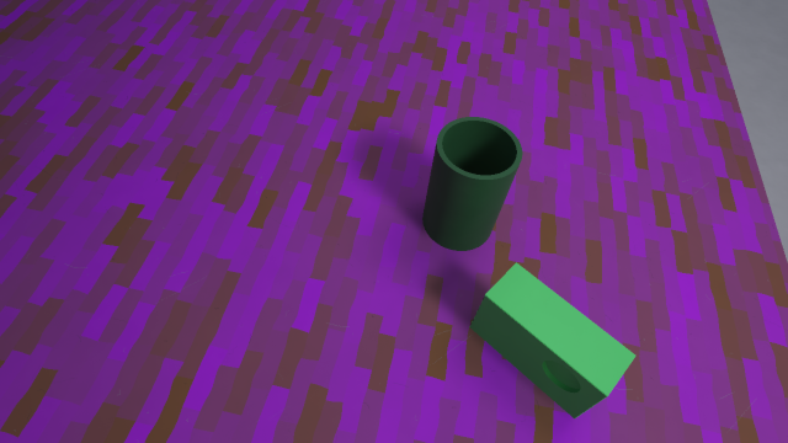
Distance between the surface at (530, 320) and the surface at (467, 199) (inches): 4
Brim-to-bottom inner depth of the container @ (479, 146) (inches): 3
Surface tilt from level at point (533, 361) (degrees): 90
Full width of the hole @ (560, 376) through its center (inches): 1
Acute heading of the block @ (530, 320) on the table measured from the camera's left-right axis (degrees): 44
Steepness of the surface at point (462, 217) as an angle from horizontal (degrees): 90
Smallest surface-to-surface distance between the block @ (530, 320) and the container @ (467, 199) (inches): 2
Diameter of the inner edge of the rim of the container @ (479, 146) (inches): 2
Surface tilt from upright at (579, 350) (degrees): 90
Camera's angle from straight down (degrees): 35
